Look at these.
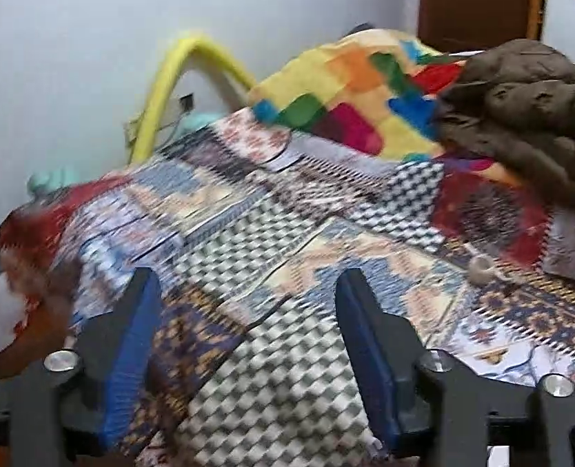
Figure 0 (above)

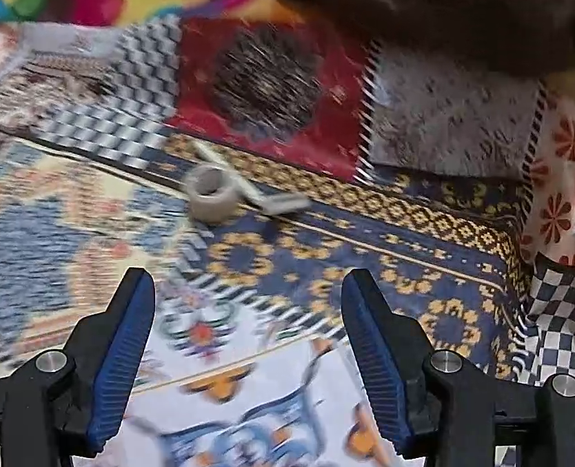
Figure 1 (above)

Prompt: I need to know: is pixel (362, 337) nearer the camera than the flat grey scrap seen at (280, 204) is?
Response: Yes

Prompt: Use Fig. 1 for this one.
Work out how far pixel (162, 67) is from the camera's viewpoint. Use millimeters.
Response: 419mm

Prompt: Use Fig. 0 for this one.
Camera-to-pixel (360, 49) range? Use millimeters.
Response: 971mm

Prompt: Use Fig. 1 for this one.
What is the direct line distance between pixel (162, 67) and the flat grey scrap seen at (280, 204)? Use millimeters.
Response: 236mm

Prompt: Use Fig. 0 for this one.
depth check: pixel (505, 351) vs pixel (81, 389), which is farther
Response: Pixel (505, 351)

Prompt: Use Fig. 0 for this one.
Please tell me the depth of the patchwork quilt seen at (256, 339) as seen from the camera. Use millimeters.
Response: 468mm

